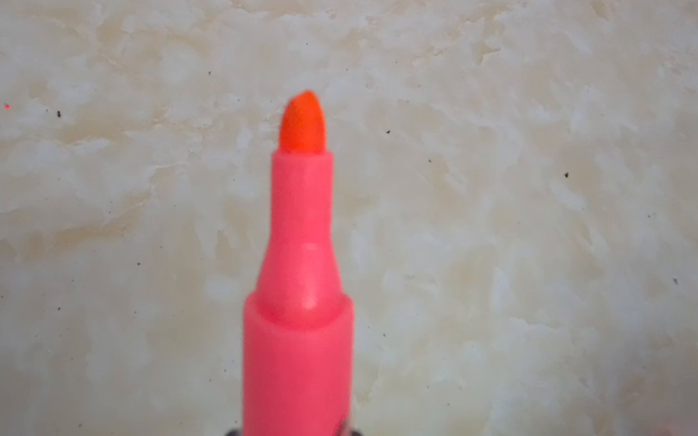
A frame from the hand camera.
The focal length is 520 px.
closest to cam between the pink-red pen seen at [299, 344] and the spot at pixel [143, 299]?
pink-red pen seen at [299, 344]

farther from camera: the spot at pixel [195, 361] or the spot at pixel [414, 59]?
spot at pixel [414, 59]

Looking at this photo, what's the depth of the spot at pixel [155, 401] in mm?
221

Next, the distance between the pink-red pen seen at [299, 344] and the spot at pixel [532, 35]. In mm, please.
393

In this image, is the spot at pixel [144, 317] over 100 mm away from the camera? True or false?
True

